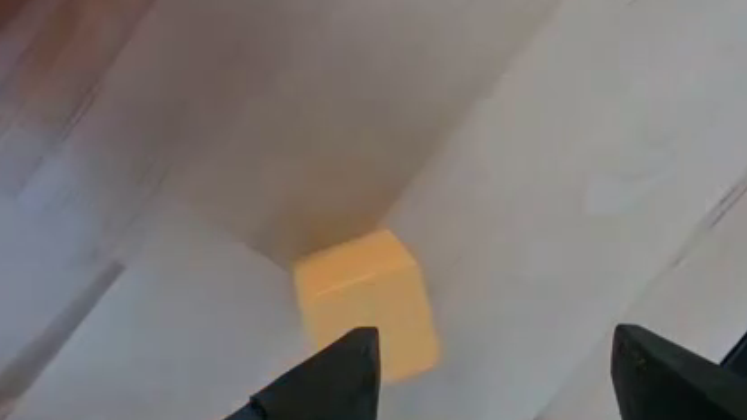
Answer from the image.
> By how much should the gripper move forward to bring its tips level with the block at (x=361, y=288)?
Moving straight along its axis, the tool tip reaches the level of the block at (x=361, y=288) after 2.6 cm.
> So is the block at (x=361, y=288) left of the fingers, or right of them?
In this image, the block at (x=361, y=288) sits on the gripper's left.
